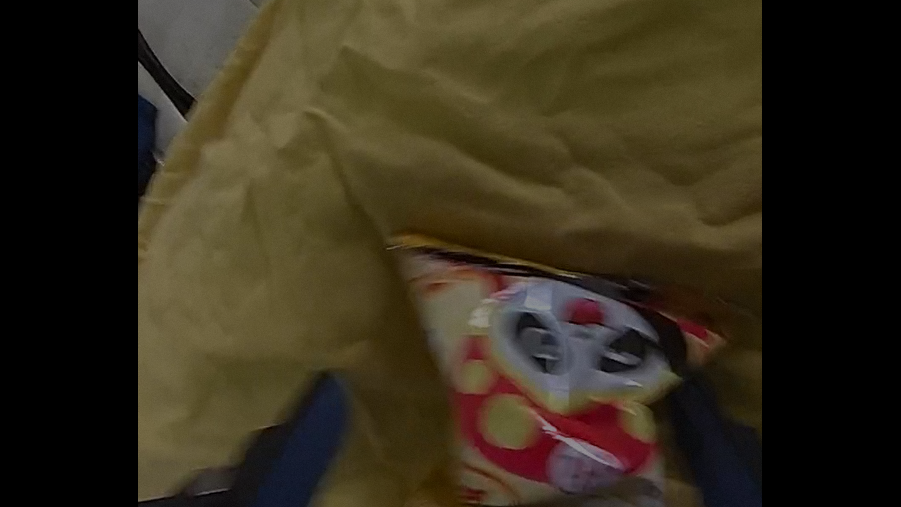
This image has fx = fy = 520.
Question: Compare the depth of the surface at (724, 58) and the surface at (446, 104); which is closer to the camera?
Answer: That's the surface at (724, 58).

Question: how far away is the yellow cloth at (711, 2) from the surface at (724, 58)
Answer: The distance is about 1.0 centimeters.

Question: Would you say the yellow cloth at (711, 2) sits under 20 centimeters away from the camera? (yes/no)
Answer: yes

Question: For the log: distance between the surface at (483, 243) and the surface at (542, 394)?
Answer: Straight line: 3.3 centimeters.

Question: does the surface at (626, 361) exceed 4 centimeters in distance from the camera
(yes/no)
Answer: yes

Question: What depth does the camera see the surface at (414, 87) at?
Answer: 9.7 centimeters or so.

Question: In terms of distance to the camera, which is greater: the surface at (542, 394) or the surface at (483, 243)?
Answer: It's the surface at (483, 243).

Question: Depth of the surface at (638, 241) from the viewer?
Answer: 9.1 centimeters or so.

